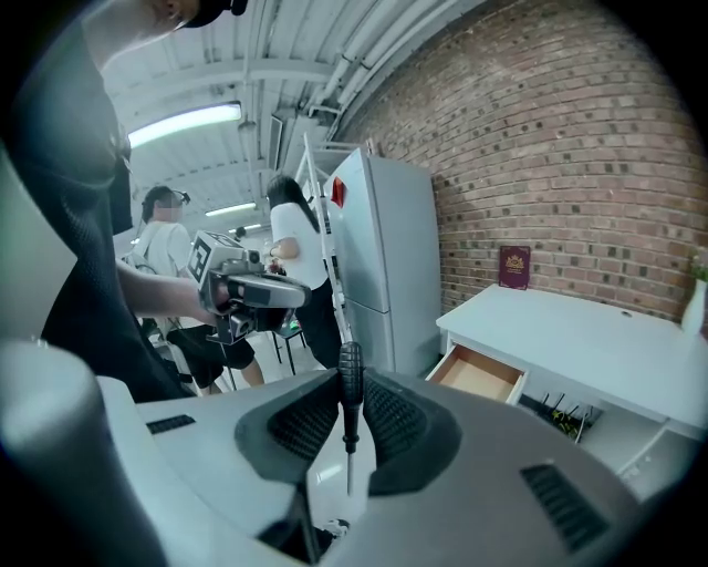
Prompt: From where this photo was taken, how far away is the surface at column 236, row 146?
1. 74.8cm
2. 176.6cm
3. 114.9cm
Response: 2.

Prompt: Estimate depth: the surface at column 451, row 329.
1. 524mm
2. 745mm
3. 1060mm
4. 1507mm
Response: 1.

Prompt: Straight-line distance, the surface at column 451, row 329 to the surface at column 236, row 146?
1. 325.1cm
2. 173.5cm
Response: 1.

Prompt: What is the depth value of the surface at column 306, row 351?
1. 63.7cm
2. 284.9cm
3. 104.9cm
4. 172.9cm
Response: 4.

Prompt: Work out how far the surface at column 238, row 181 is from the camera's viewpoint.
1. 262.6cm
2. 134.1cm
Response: 1.

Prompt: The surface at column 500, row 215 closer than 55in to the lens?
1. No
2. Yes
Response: 2.

